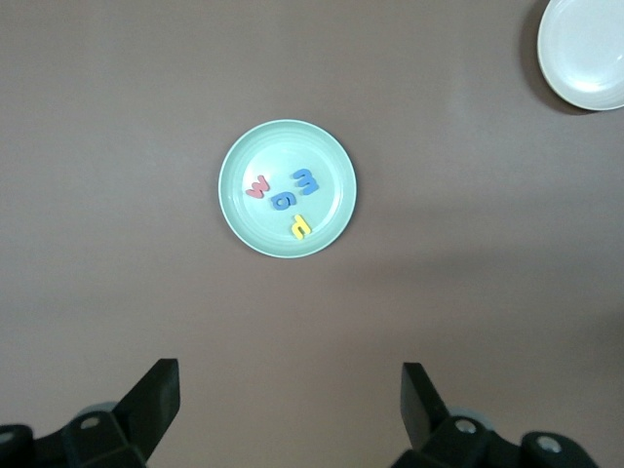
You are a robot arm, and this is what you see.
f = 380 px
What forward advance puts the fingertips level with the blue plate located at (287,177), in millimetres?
Approx. 414 mm.
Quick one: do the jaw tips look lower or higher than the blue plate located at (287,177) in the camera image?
The jaw tips are lower in the camera image.
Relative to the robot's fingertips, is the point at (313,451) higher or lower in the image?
In the image, the point at (313,451) appears lower than the robot's fingertips.
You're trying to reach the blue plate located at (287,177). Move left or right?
For the blue plate located at (287,177), it's left.
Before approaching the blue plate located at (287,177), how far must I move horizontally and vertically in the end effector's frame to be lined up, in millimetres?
Go 32 mm left and 116 mm up.
